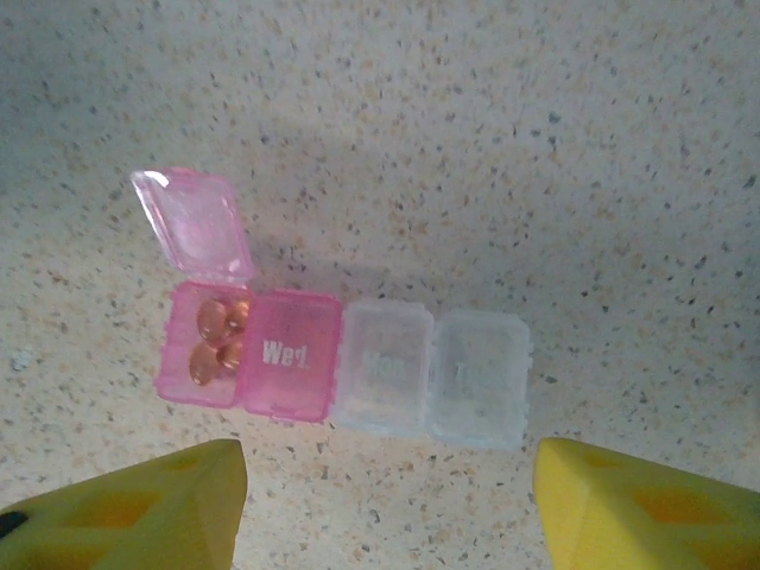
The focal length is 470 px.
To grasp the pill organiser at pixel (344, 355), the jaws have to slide left.
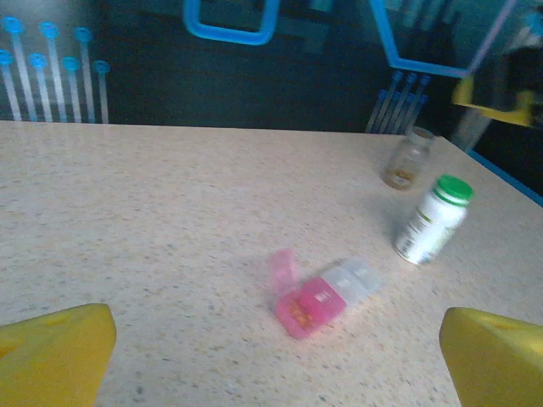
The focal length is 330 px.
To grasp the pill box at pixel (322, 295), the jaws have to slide right.
